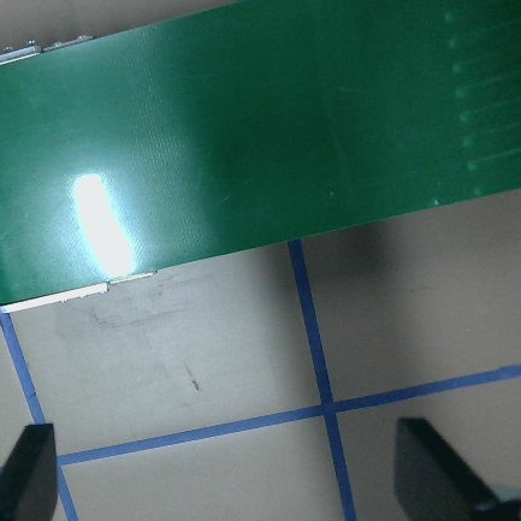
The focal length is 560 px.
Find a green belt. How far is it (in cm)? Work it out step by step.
Position in the image: (384, 90)
Endpoints: (239, 2), (295, 236)
Apparent size = sqrt((295 - 239)^2 + (236 - 2)^2) = 241 px
True size ≈ 14.8 cm
Distance from the camera = focal length * true size / apparent size = 560 * 14.8 / 241 = 34.4 cm
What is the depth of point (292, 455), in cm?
47.2
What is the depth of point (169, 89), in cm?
34.5
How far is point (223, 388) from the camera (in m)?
0.461
